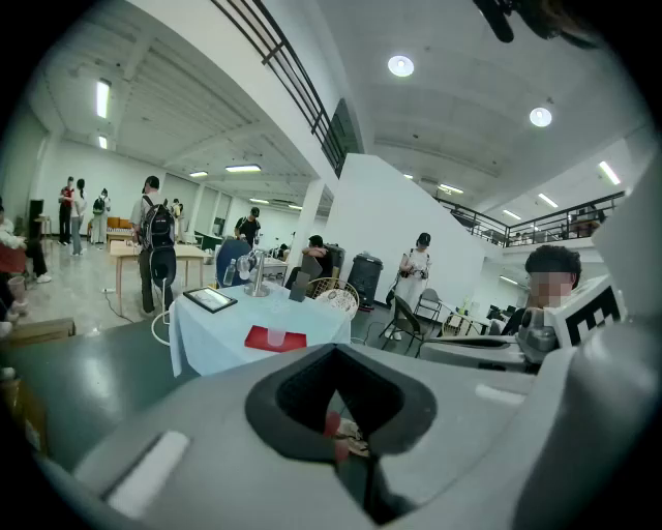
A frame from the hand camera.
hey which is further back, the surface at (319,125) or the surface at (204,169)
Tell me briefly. The surface at (204,169).
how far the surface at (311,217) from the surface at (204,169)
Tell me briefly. Around 4.08 m.
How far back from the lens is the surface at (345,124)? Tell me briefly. Roughly 3.46 m.
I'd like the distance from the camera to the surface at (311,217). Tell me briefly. That's 3.05 m.
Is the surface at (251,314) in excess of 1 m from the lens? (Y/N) N
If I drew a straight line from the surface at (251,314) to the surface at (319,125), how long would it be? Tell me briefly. Approximately 3.44 m.
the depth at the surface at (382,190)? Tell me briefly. The camera is 3.29 m from the surface at (382,190).
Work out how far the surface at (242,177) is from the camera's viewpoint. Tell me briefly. About 3.87 m from the camera.
